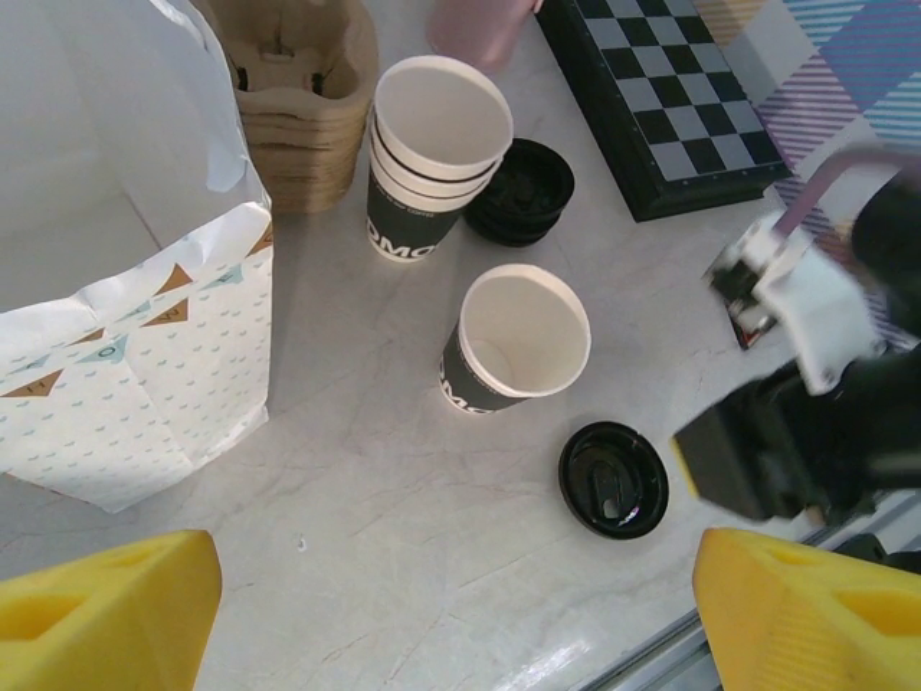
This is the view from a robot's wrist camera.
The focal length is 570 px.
Operator: Measuring distance in pixels from the image's bottom edge, which of the black lid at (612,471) or the paper cup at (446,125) is closer?
Robot: The black lid.
Operator: Suppose this picture is shown in an ordinary, unmirrored preview. Does the black lid appear on the right or left side of the paper cup?
Robot: Right.
Operator: If the image is turned a quarter turn counterclockwise, does the paper cup end up lower or higher than the black lid?
Robot: Lower.
